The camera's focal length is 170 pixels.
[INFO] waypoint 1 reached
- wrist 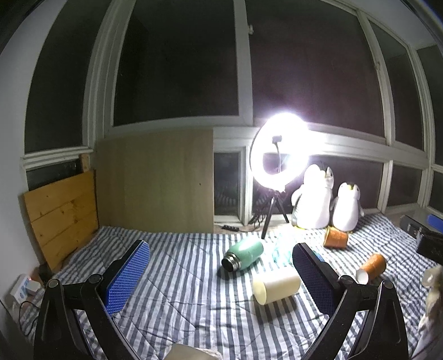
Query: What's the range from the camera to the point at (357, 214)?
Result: ~56.6 centimetres.
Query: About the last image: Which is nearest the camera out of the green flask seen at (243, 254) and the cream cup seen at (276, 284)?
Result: The cream cup.
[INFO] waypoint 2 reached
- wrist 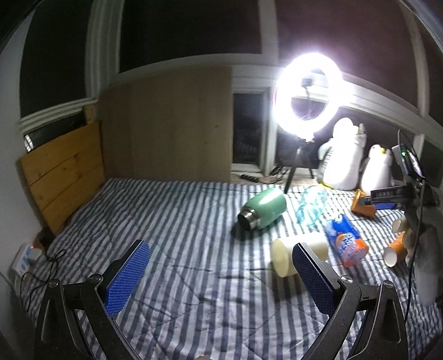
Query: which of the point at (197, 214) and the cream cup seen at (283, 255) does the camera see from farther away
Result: The point at (197, 214).
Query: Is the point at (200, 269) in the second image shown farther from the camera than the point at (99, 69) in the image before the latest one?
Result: No.
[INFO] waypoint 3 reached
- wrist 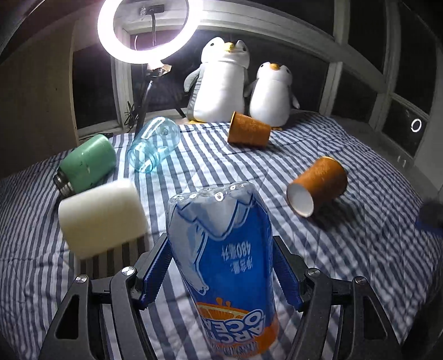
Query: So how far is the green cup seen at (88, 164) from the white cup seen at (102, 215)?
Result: ~14.8 centimetres.
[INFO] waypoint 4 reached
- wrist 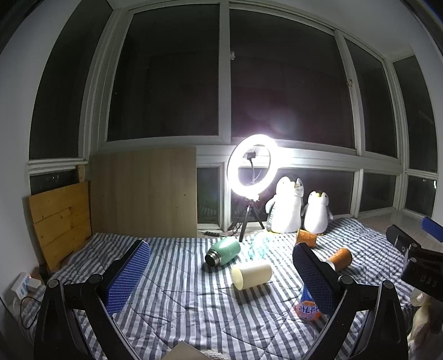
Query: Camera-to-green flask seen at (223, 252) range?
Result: ~52.4 centimetres.
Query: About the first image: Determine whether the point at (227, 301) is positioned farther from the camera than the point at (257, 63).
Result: No.
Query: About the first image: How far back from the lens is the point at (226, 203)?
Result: ~79.6 centimetres.
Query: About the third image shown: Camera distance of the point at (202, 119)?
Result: ~49.2 centimetres.
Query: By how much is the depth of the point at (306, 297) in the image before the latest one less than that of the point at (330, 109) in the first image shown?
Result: 62.5 centimetres.
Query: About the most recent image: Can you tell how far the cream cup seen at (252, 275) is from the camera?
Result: ~39.8 centimetres.
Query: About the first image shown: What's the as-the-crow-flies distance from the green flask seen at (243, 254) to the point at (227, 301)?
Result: ~13.7 centimetres.
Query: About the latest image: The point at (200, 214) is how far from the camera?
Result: ~88.6 centimetres.
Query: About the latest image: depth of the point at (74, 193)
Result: ~58.2 centimetres.
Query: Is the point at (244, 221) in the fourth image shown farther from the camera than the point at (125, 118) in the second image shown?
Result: Yes.
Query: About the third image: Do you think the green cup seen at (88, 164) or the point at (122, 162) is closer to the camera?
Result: The green cup seen at (88, 164).
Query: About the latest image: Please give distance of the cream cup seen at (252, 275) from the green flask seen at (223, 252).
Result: ~14.7 centimetres.
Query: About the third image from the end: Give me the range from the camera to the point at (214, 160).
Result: ~58.5 centimetres.
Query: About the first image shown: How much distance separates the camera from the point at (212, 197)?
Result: ~65.5 centimetres.
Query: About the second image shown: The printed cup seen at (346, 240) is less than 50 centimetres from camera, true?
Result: Yes.
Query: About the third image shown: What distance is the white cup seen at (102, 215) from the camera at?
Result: ~14.3 centimetres.
